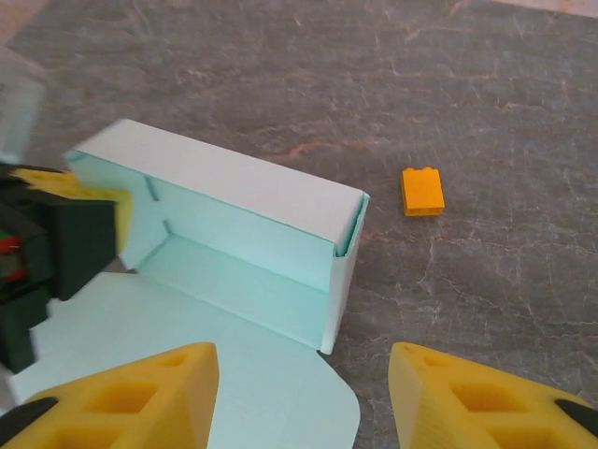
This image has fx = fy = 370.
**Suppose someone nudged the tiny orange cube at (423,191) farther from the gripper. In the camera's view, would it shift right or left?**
Right.

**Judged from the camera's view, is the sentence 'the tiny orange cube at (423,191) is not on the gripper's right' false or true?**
False.

